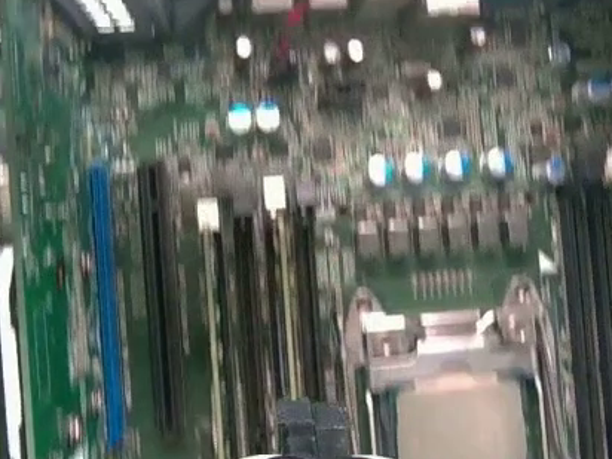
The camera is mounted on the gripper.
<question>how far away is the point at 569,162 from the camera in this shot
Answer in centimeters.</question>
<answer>20.9 cm</answer>
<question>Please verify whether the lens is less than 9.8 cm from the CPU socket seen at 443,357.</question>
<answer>no</answer>
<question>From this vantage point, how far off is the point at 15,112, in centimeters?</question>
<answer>12.5 cm</answer>
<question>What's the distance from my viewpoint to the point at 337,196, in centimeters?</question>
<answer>20.4 cm</answer>
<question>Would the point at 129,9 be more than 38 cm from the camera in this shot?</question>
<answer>no</answer>
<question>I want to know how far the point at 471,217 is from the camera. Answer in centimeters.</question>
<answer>20.8 cm</answer>
